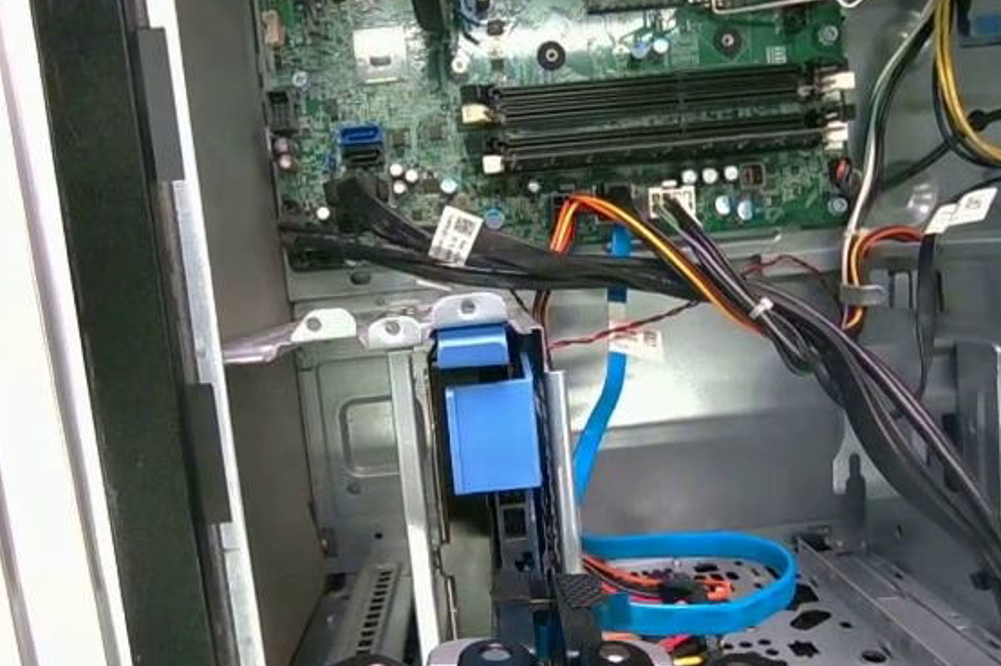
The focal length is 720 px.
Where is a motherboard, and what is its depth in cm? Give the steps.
Position in the image: (490, 53)
Opposite edges: (262, 65), (844, 65)
Size in pixels = 844 − 262 = 582 px
Physical size ≈ 24.2 cm
Distance = focal length × physical size ÷ size in pixels = 720 × 24.2 ÷ 582 = 29.9 cm
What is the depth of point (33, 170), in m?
0.32
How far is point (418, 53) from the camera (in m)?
0.30
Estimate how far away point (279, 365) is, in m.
0.29
